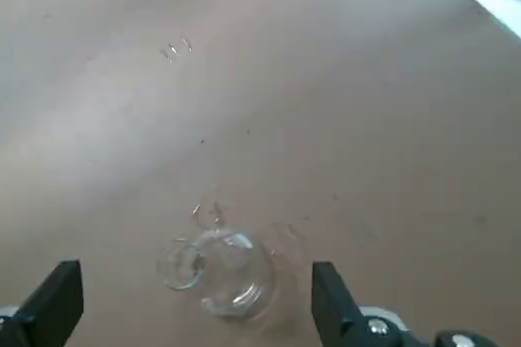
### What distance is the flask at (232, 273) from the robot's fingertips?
267 millimetres.

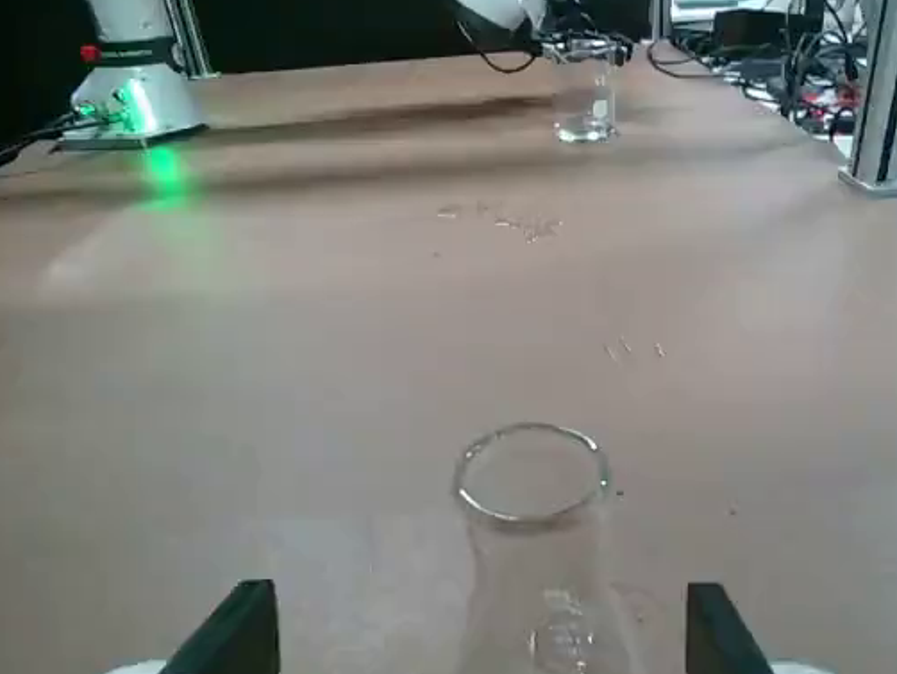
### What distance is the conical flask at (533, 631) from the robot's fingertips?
148 millimetres.

